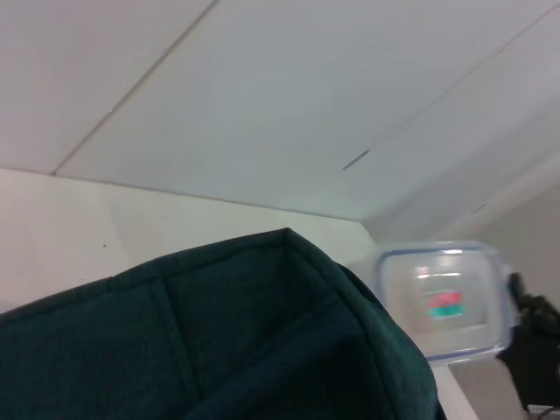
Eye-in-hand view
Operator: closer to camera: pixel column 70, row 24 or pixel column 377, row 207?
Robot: Pixel column 70, row 24 is closer to the camera.
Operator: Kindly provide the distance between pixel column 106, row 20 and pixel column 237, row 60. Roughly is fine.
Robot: Somewhere around 116 millimeters.
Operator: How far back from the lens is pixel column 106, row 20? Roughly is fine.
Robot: Estimated at 338 millimeters.
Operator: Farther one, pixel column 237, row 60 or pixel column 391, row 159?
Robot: Pixel column 391, row 159 is farther.
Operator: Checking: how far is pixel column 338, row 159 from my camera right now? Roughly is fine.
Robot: Maybe 681 millimeters.
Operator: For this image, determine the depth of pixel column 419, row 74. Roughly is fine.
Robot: The camera is 577 millimeters from pixel column 419, row 74.
